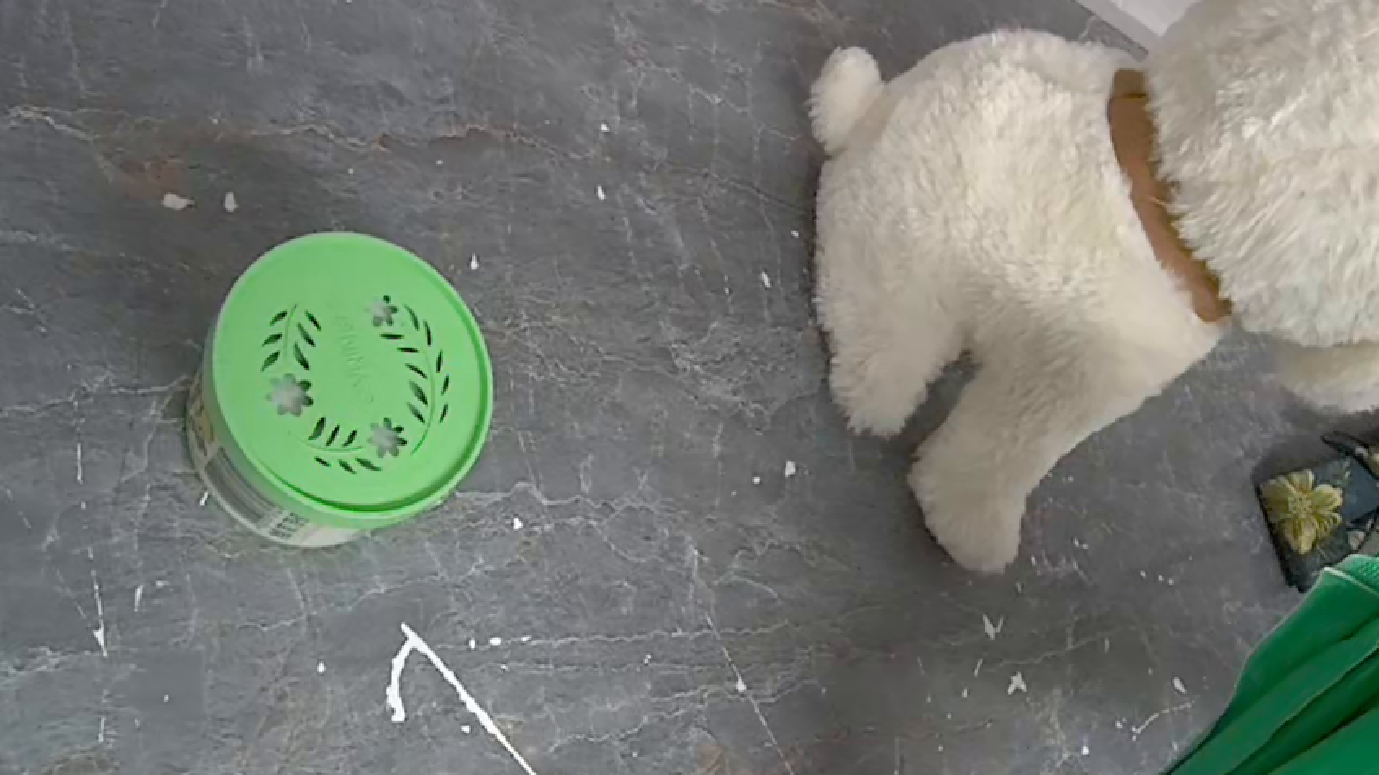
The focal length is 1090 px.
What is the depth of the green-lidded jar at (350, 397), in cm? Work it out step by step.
Real size ≈ 6.6 cm
Edges: (206, 353), (484, 439)
Apparent size = √((484 − 206)² + (439 − 353)²) = 291 px
Distance = focal length × real size / apparent size = 1090 × 6.6 / 291 = 24.7 cm
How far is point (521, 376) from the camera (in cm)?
34.3
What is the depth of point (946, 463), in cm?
40.8
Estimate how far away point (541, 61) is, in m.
0.374
